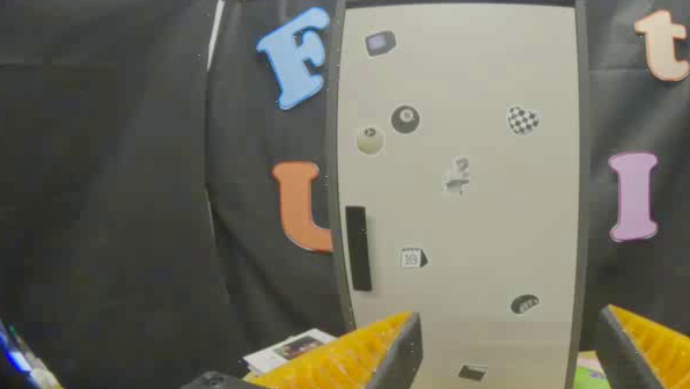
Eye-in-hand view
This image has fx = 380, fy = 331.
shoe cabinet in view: YES.
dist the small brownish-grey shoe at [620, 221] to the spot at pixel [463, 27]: No small brownish-grey shoe visible.
